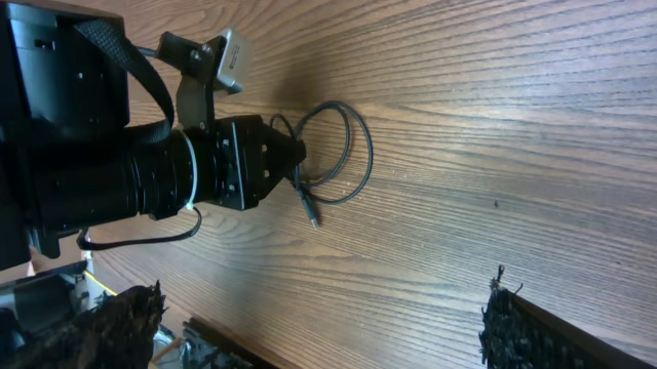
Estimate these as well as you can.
Compare the spot at pixel <478, 201> with the spot at pixel <72, 132>: which one is closer to the camera?
spot at pixel <72, 132>
Is the spot at pixel <360, 273> nearer the camera than the spot at pixel <450, 243>, or is it the reverse?
spot at pixel <450, 243>
For this image, determine the depth of the spot at pixel <476, 50>. [centimetres]
27.0
is the spot at pixel <113, 256> more distant from the lens than the spot at pixel <437, 304>
Write 1 for yes and 0 for no.
1
Could you tell me how far apart the spot at pixel <360, 273> and the spot at pixel <113, 256> really are (centimetres)?
62.6
How far is the spot at pixel <478, 201> located from the spot at pixel <437, 304> (centimetres)?
11.1
